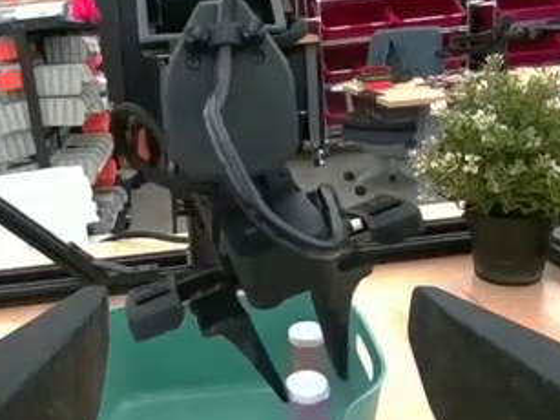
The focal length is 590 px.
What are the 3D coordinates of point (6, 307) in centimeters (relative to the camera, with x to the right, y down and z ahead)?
(-31.0, 11.1, 63.5)

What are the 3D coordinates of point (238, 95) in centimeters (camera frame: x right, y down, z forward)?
(-1.9, -4.8, 25.1)

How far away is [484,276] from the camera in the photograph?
0.647 metres

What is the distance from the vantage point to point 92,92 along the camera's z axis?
8.908 ft

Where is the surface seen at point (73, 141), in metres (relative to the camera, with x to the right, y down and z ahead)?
(-1.025, -0.340, 2.825)

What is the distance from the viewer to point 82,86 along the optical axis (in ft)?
8.647

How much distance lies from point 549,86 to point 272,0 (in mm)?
349

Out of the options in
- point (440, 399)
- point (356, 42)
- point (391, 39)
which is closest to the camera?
point (440, 399)

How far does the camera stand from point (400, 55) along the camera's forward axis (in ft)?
10.613

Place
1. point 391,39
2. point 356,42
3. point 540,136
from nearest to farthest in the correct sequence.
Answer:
point 540,136 → point 391,39 → point 356,42

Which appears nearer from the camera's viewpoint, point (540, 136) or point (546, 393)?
point (546, 393)

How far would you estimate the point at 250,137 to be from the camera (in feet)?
0.833

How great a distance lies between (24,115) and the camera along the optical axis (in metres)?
2.469

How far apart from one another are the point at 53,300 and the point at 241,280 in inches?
16.90

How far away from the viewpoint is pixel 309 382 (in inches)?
14.77

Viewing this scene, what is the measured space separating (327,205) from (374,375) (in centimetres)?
12.8

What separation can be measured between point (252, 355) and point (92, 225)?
2252 millimetres

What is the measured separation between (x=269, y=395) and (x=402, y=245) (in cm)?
29.0

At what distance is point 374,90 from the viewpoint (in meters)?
2.751

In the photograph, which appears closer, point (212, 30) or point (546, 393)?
point (546, 393)

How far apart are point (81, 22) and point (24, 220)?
2.281 metres

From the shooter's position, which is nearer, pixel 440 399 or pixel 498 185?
pixel 440 399

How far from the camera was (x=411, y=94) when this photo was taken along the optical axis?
2604 millimetres
